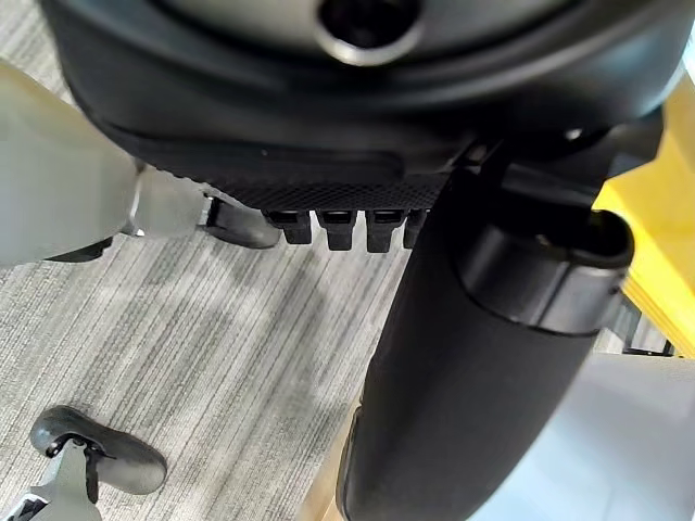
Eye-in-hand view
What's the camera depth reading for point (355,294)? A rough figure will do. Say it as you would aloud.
six hundred eleven millimetres

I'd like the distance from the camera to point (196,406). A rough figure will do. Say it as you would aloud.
five hundred nineteen millimetres

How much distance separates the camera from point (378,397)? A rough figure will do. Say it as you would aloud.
ninety-four millimetres

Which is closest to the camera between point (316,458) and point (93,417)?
point (93,417)

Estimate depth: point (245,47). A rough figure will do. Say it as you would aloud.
forty-six millimetres

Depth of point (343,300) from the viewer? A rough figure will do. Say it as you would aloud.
six hundred two millimetres

